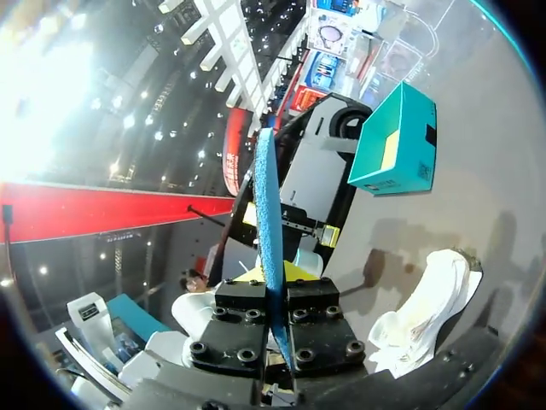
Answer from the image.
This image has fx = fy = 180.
- Give me the depth of point (159, 284). Report lengths in m.
- 5.61 m
- What depth does the camera see point (339, 98) at in m?
- 2.72 m
- please estimate depth for point (231, 146)
Report lengths in m.
- 6.44 m
- how far away is point (293, 171) from the camera in this shot
Report lengths in m.
- 2.69 m
- What's the distance from my viewpoint to point (322, 155) in m?
- 2.69 m
- how far apart point (221, 215) and point (218, 271)
Report lengths in m.
- 4.41 m
- depth from camera for point (221, 215)
Report lengths in m.
- 7.04 m
